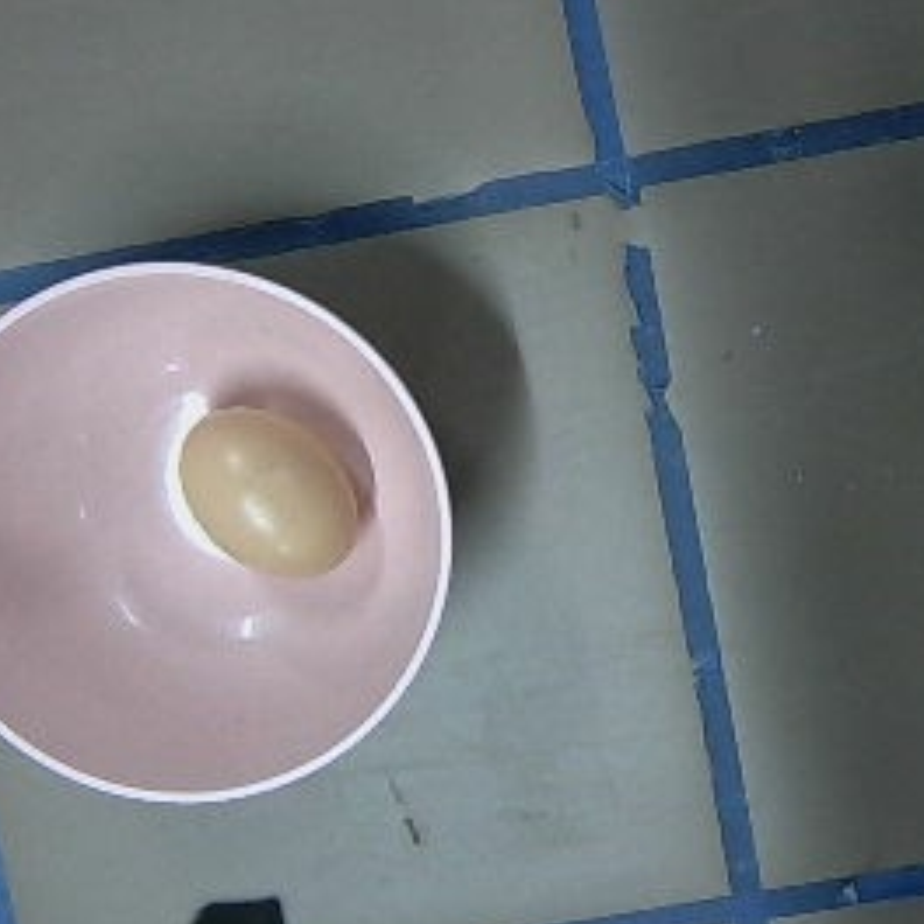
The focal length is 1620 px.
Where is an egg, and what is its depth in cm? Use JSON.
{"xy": [267, 488], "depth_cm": 46.6}
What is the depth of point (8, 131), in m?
0.49
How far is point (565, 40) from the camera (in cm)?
48.7
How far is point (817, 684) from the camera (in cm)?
51.0
